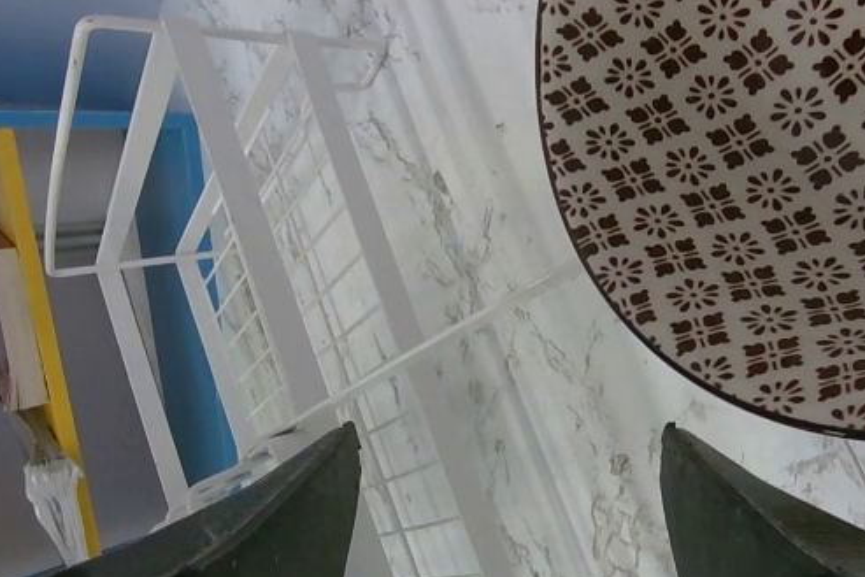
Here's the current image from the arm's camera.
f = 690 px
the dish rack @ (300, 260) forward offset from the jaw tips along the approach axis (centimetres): 28
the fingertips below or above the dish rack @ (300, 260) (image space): below
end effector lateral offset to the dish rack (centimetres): left by 15
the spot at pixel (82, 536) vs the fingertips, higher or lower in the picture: lower
